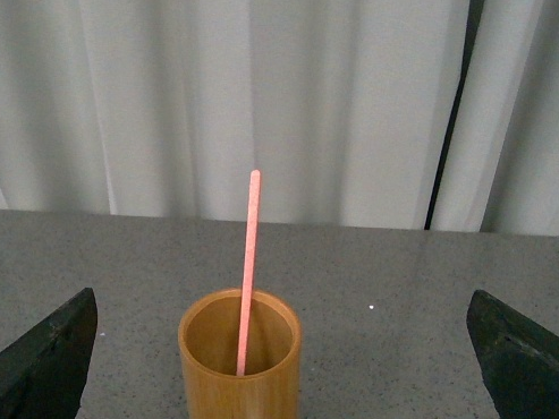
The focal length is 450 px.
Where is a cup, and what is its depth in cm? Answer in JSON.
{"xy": [242, 416], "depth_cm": 27.4}
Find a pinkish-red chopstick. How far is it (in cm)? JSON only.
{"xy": [250, 263], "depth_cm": 31.5}
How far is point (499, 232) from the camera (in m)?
0.643
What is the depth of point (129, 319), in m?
0.484
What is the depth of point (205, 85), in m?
0.562
